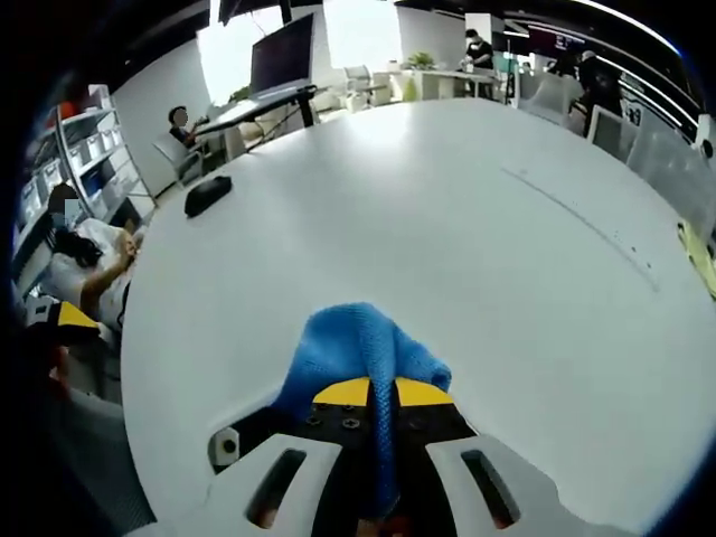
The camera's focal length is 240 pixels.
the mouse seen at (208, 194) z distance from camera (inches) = 12
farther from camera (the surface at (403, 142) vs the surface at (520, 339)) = surface at (403, 142)
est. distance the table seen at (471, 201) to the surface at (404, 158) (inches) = 5
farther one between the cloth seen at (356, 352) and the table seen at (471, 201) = table
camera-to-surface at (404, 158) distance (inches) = 12
